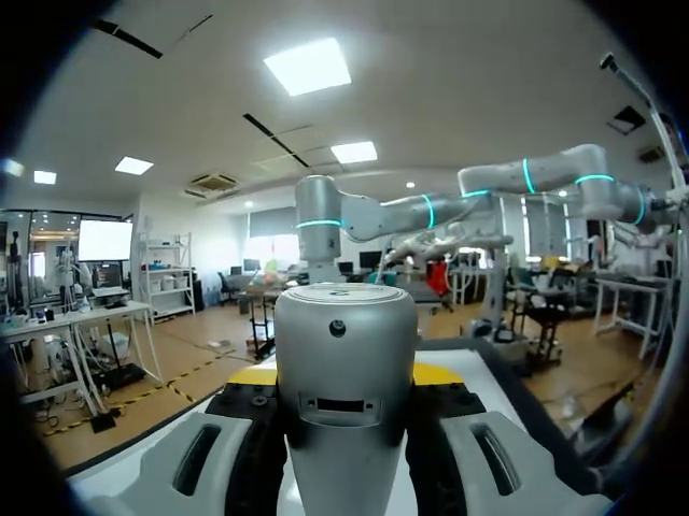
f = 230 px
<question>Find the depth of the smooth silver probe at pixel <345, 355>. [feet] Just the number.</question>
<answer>0.2</answer>
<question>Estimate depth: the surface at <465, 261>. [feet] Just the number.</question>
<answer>15.0</answer>
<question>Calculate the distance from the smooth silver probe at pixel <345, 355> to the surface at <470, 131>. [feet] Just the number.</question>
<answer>10.6</answer>
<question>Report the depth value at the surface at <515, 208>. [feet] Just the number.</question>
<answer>13.1</answer>
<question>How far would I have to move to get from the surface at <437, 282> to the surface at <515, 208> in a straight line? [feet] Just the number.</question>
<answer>8.7</answer>
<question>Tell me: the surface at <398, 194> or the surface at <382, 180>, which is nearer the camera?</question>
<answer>surface at <382, 180></answer>
